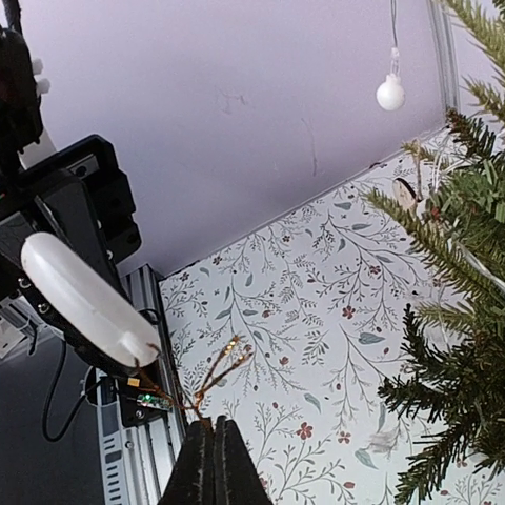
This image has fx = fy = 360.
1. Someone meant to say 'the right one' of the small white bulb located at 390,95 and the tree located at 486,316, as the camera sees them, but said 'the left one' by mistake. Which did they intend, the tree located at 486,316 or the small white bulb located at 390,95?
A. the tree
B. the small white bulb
A
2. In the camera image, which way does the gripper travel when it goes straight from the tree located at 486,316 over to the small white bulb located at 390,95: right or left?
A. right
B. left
B
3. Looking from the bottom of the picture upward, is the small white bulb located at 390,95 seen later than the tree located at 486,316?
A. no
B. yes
B
